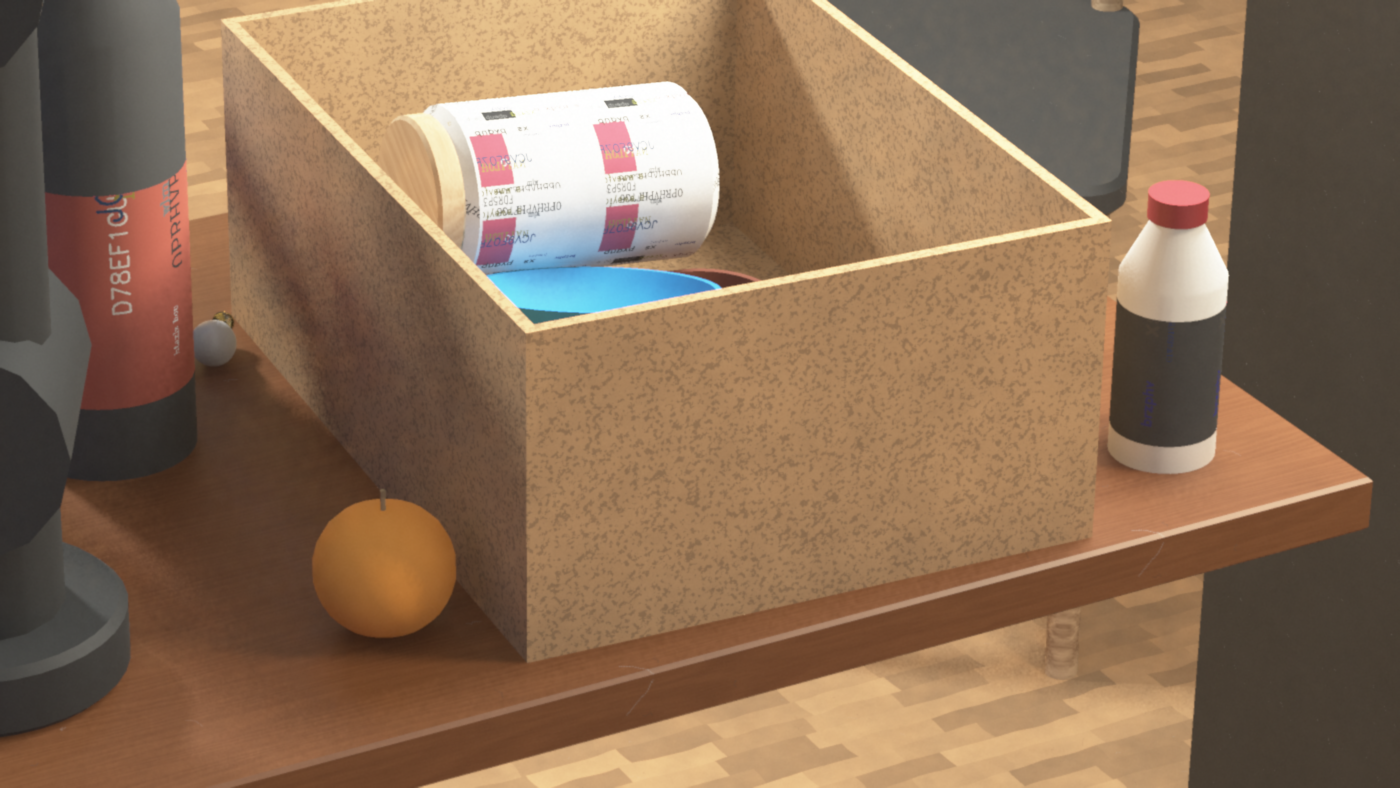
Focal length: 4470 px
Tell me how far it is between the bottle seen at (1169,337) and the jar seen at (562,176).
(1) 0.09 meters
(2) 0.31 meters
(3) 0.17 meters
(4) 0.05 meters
(2) 0.31 meters
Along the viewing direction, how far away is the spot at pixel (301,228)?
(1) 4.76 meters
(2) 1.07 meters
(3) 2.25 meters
(3) 2.25 meters
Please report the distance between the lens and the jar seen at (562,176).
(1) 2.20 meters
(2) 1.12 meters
(1) 2.20 meters
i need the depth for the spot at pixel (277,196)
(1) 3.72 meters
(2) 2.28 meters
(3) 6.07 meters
(2) 2.28 meters
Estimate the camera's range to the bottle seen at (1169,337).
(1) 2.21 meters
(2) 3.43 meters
(1) 2.21 meters
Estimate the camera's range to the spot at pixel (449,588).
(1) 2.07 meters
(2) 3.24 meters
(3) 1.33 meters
(1) 2.07 meters
